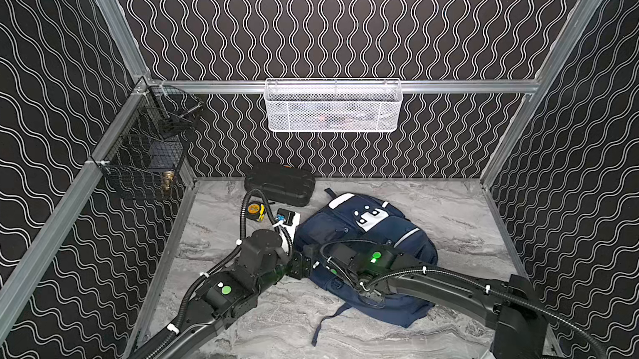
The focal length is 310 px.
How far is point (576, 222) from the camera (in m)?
0.804
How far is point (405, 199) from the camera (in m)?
1.170
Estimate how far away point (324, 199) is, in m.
1.162
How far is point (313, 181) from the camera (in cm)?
114.9
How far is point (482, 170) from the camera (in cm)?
123.4
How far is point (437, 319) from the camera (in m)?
0.880
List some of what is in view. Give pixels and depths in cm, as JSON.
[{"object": "black zippered case", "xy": [294, 185], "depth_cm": 112.6}]
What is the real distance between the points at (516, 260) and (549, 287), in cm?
15.3
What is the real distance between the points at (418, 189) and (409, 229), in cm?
34.3
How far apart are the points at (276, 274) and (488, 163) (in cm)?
99.3
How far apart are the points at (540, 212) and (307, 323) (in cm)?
78.2
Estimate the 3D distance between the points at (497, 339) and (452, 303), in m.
0.075
